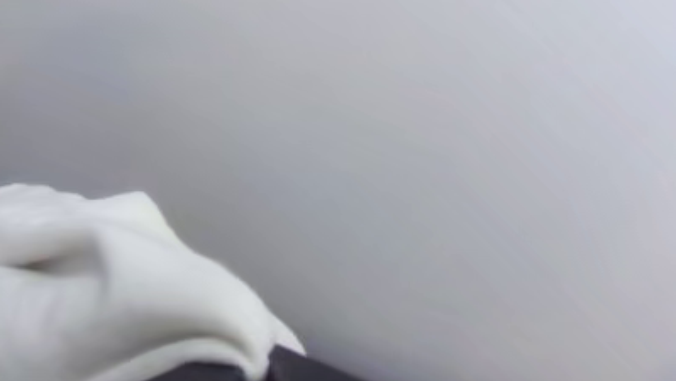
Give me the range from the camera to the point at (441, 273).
56.0 cm
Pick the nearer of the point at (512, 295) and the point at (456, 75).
The point at (456, 75)
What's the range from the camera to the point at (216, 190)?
49.2 cm
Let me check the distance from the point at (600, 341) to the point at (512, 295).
16.7 cm
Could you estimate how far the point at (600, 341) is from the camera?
64.4 cm
